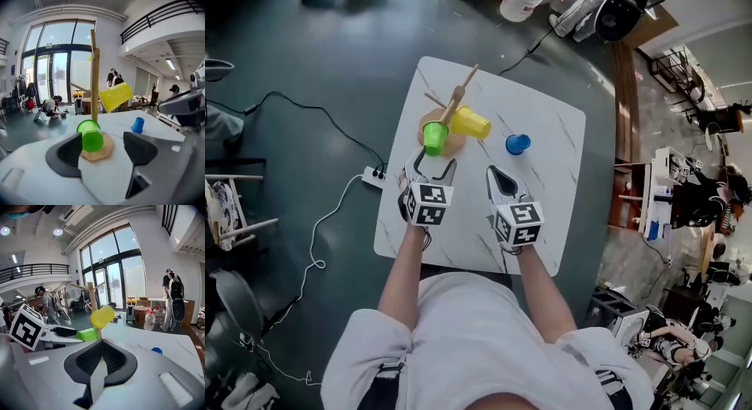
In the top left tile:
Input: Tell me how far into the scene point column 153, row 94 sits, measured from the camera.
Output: 11.0 ft
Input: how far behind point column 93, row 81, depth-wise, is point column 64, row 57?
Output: 5.7 ft
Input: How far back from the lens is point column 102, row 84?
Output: 8.2 ft
